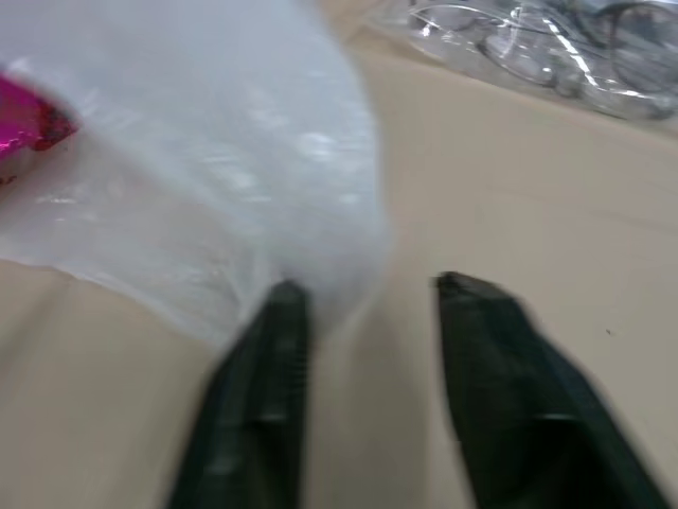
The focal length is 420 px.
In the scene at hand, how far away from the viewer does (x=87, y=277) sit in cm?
10.6

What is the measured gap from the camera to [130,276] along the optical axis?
10.5 centimetres

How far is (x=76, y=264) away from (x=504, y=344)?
10.2 centimetres

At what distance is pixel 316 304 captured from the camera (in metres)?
0.096

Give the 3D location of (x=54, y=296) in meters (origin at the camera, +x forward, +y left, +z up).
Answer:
(0.107, 0.072, -0.011)

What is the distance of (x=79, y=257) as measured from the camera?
10.7 centimetres

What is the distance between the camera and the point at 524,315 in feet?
0.246

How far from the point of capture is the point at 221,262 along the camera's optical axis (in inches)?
4.00

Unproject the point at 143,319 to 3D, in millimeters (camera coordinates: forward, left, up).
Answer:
(104, 48, -16)

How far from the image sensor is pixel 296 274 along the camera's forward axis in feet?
0.318

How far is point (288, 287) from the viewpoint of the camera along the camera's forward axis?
0.278ft

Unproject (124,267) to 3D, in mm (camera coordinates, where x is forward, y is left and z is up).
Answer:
(106, 53, -3)

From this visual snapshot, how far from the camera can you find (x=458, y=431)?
7.8 cm
